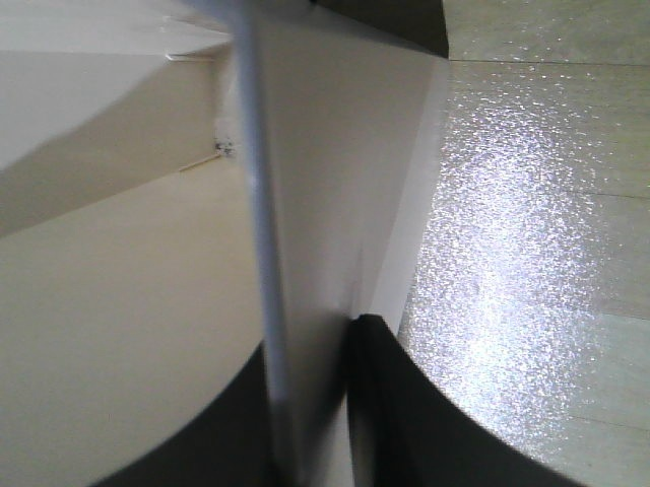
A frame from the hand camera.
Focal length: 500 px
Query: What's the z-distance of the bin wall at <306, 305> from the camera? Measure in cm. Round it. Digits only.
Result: 8
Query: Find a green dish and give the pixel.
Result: Not in this picture.
